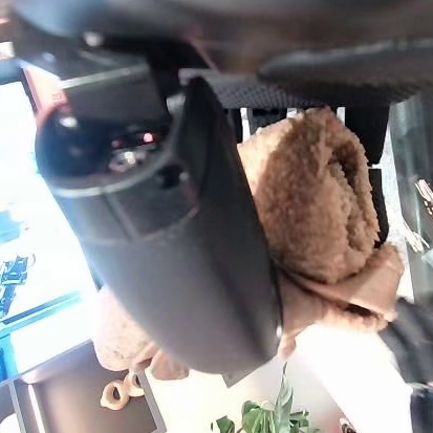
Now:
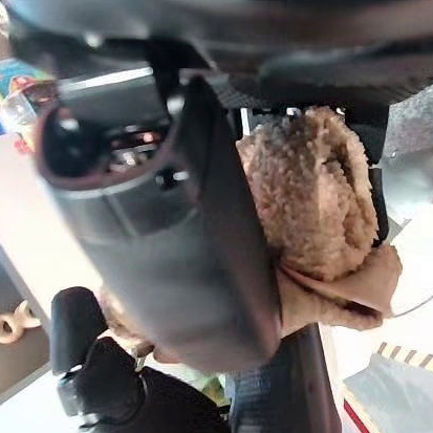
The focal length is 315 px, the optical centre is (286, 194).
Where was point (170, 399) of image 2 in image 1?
out of view
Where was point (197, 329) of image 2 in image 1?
on the gripper
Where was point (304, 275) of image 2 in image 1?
moved
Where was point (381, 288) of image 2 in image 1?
moved
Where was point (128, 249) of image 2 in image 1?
on the gripper
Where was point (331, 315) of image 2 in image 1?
moved
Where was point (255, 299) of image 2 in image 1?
on the gripper
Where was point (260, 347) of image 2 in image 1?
on the gripper
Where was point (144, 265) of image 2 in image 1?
on the gripper
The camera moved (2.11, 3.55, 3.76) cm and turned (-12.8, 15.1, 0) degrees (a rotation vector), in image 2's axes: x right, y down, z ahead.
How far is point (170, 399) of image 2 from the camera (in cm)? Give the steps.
Match in image 1: out of view, so can't triangulate
Depth ≈ 16.8 cm
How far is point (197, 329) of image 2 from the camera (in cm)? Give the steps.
Match in image 1: it moves with the camera, so can't triangulate
Depth ≈ 8.2 cm
